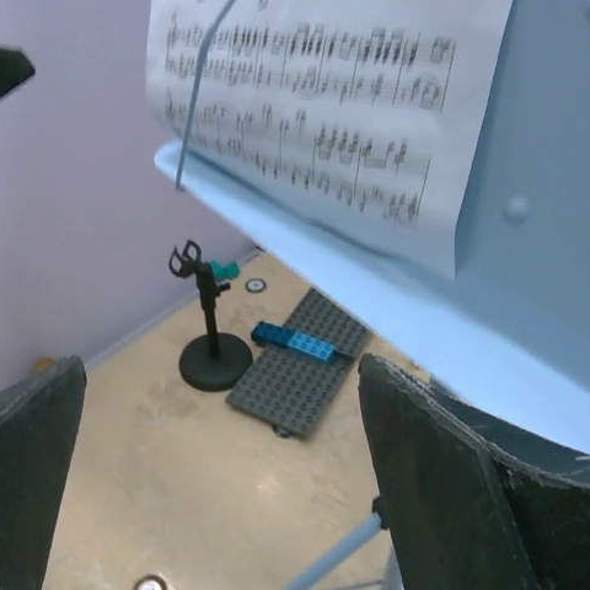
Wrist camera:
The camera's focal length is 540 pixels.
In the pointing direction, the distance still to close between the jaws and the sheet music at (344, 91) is 13.4 centimetres.
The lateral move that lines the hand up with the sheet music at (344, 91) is 5.3 centimetres right.
